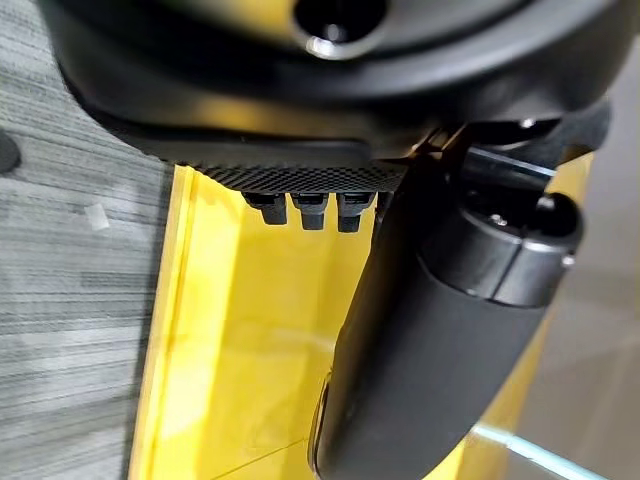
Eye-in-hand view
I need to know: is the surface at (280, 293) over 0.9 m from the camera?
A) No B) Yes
A)
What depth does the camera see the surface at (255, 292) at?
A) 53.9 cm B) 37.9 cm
A)
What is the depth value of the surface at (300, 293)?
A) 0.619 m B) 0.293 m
A)
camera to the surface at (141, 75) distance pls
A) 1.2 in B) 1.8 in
B)
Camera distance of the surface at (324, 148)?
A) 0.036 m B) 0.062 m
B)
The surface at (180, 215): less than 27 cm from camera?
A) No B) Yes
A)
